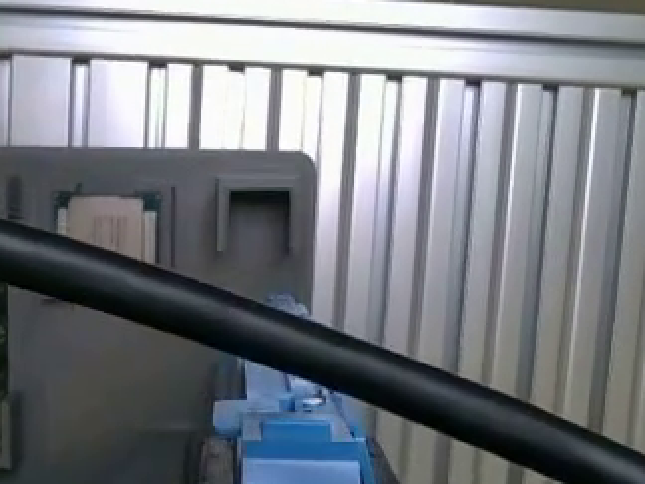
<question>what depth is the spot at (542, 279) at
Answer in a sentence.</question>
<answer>The distance between the lens and the spot at (542, 279) is 42.4 centimeters.</answer>
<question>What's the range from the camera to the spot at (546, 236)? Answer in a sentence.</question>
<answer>Seen from the camera, the spot at (546, 236) lies at a depth of 42.2 centimeters.</answer>
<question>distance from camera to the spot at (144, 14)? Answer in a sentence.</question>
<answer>Measured from the camera, the spot at (144, 14) is 39.1 centimeters away.</answer>
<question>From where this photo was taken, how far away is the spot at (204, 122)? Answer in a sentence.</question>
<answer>Looking through the camera, the spot at (204, 122) is about 39.7 centimeters away.</answer>
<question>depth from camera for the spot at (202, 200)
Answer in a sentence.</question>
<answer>In camera coordinates, the spot at (202, 200) has a depth of 39.0 centimeters.</answer>
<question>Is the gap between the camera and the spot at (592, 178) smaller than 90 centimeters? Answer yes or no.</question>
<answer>Yes.</answer>
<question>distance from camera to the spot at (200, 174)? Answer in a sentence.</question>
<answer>The picture puts the spot at (200, 174) at a depth of 39.0 centimeters.</answer>
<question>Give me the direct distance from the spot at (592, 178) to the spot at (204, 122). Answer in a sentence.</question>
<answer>The spot at (592, 178) and the spot at (204, 122) sit about 20.3 centimeters from each other.</answer>
